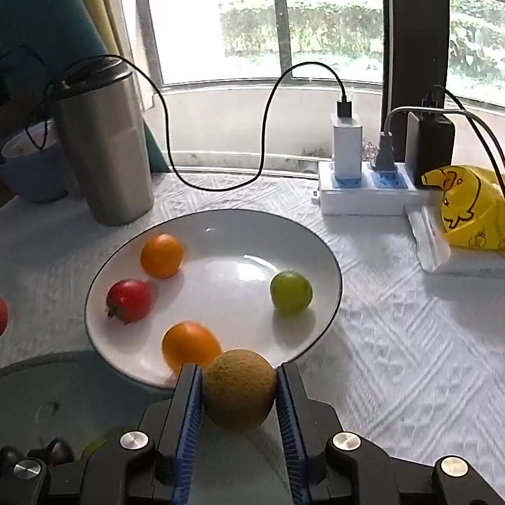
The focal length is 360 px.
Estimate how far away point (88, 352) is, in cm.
24.2
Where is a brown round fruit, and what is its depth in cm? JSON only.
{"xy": [239, 389], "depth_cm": 10.9}
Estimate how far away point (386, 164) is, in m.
0.336
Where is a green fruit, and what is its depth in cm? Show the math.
Position in the image: (291, 293)
Edge pixels: (284, 271), (299, 315)
Span in pixels = sqrt((299 - 284)^2 + (315 - 271)^2) = 46 px
True span: about 3.0 cm
Distance = focal length * true span / span in pixels = 360 * 3.0 / 46 = 23.5 cm
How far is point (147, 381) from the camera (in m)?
0.185
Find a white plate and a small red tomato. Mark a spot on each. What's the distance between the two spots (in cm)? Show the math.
White plate: pixel (321, 253), depth: about 25.5 cm
Small red tomato: pixel (129, 299), depth: about 23.8 cm
Difference across the image: about 13.9 cm
Depth difference = 25.5 - 23.8 = 1.7 cm
Total distance = sqrt(difference across the image^2 + depth difference^2) = sqrt(13.9^2 + 1.7^2) = 14.0 cm
